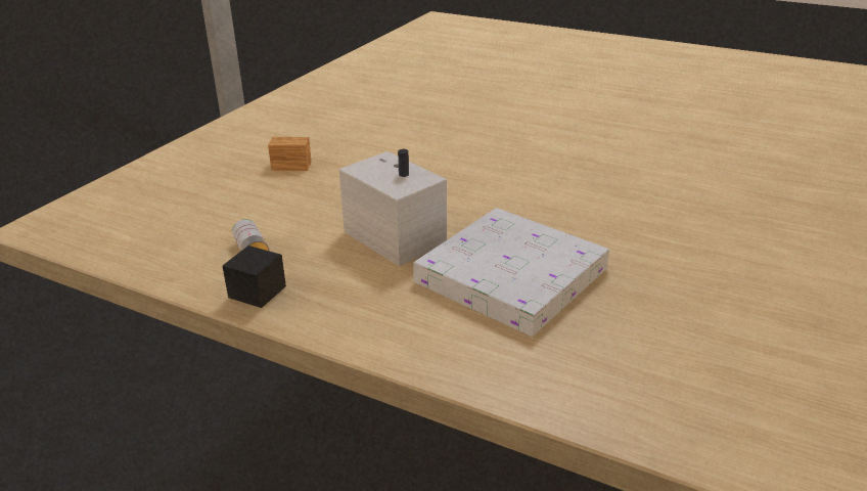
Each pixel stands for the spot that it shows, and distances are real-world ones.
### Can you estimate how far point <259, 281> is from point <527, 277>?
243 millimeters

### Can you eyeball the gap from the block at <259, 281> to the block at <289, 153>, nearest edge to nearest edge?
239 millimeters

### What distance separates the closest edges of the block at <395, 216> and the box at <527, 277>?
20 millimeters

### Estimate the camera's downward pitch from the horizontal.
32°

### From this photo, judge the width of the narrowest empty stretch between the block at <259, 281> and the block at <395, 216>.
103 millimeters

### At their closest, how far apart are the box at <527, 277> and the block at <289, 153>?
264 millimeters

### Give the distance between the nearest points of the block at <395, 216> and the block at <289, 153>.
153 millimeters

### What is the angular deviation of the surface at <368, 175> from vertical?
90°

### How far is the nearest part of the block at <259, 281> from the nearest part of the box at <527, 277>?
123 millimeters

